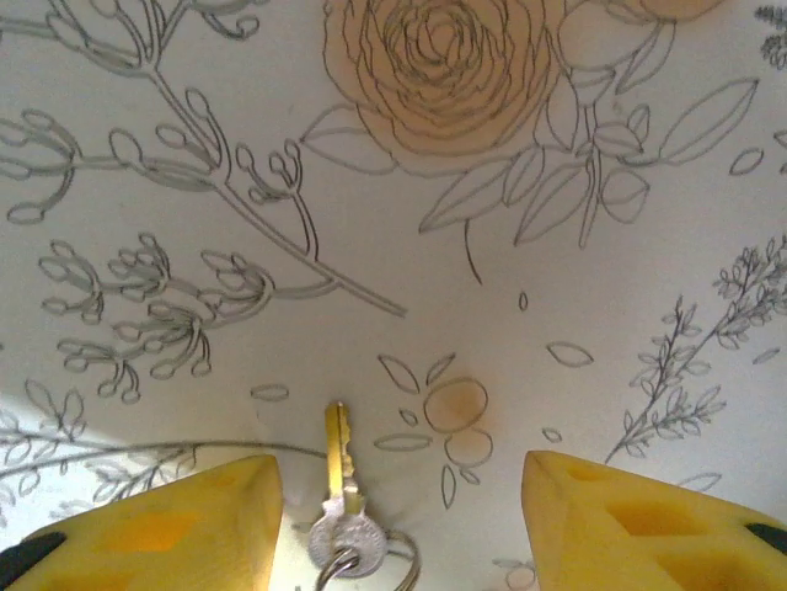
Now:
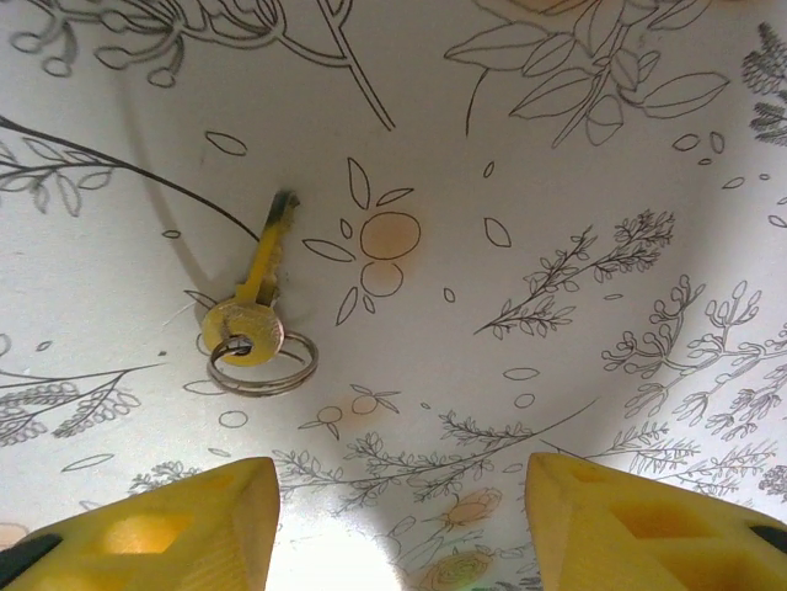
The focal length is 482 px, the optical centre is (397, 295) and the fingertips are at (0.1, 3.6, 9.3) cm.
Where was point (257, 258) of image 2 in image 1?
[330, 472]
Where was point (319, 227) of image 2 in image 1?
[381, 425]
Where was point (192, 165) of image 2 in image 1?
[251, 422]
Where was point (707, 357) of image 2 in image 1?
out of view
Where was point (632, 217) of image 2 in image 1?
[730, 264]
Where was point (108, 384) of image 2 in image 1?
out of view
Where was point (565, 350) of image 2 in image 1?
[738, 437]
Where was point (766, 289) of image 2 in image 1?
out of view
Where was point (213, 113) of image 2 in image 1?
[249, 375]
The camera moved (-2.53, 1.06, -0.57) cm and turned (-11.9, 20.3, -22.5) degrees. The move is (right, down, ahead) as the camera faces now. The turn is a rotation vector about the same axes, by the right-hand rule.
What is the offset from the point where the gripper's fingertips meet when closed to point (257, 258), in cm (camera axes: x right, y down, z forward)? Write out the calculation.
Same point in image 1: (330, 472)
Lens distortion: small
With the camera's turn undone = (330, 472) rotated by (11.9, -20.3, 22.5) degrees = (98, 306)
Shift in x = 98 - 257 = -159 px
Pixels from centre = 98 - 397 = -299 px
Depth = (focal length · move right - pixels from centre · move ahead) / shift = (482 · (-2.53) - (-299) · (-0.57)) / (-159) = (-1219.46 - 170.43) / (-159) = -1389.89 / (-159) = 8.7 cm
Right of the camera = (x - centre x) · depth / focal length = (257 - 397) · 8.7 / 482 = -2.5 cm
Down from the camera = (y - centre y) · depth / focal length = (258 - 295) · 8.7 / 482 = -0.7 cm
From the fingertips = (right, down, depth) - fingertips = (-2.5, -0.7, 8.7) - (0.1, 3.6, 9.3) = (-2.6, -4.3, -0.6) cm
Would closing now pinch that exact spot? no
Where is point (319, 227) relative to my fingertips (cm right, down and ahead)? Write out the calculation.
Same point in image 1: (381, 425)
Lens distortion: small
With the camera's turn undone = (381, 425) rotated by (11.9, -20.3, 22.5) degrees = (174, 279)
Shift in x = 174 - 319 = -145 px
Pixels from centre = 174 - 397 = -223 px
Depth = (focal length · move right - pixels from centre · move ahead) / shift = (482 · (-2.53) - (-223) · (-0.57)) / (-145) = (-1219.46 - 127.11) / (-145) = -1346.57 / (-145) = 9.3 cm
Right of the camera = (x - centre x) · depth / focal length = (319 - 397) · 9.3 / 482 = -1.5 cm
Down from the camera = (y - centre y) · depth / focal length = (227 - 295) · 9.3 / 482 = -1.3 cm
From the fingertips = (right, down, depth) - fingertips = (-1.5, -1.3, 9.3) - (0.1, 3.6, 9.3) = (-1.6, -4.9, 0.0) cm
Would closing now pinch that exact spot? no
